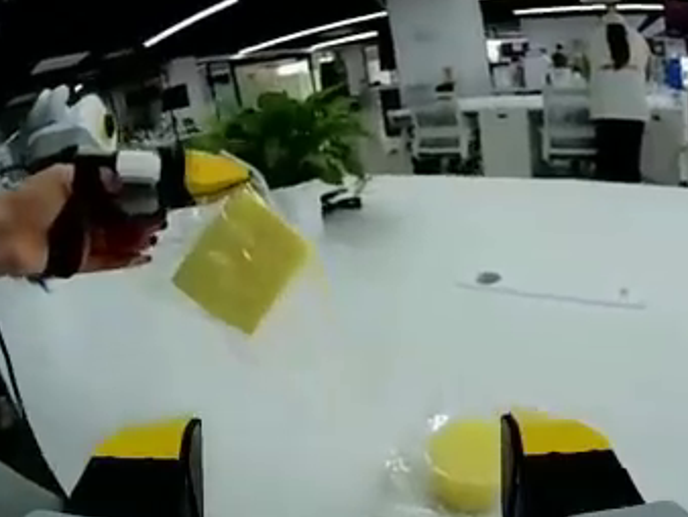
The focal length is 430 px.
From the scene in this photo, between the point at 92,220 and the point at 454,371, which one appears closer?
the point at 92,220

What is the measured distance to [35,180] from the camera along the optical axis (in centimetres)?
24.8

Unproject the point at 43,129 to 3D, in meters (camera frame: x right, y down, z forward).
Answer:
(-0.235, -0.097, 0.265)

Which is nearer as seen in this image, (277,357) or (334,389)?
(334,389)

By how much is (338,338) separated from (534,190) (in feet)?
2.34

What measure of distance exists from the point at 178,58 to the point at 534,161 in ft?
16.19

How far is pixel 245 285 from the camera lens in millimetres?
298

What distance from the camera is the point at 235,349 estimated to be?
578 millimetres

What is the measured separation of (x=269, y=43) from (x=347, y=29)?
1.09 meters

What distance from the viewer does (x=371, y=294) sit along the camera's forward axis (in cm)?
66.4

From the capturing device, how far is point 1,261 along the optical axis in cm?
23.3

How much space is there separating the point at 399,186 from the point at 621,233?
681mm

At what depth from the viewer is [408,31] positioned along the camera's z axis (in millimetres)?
5236

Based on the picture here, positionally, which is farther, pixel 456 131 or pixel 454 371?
pixel 456 131

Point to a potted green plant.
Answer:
(292, 139)

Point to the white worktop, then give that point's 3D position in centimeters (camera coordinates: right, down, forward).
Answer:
(676,361), at (37.3, 12.3, 36.8)

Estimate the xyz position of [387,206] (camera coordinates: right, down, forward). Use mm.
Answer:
(109, -130, 1066)

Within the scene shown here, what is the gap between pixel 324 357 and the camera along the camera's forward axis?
1.745 feet

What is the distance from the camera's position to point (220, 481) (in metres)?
0.36

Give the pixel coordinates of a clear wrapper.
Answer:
(241,259)
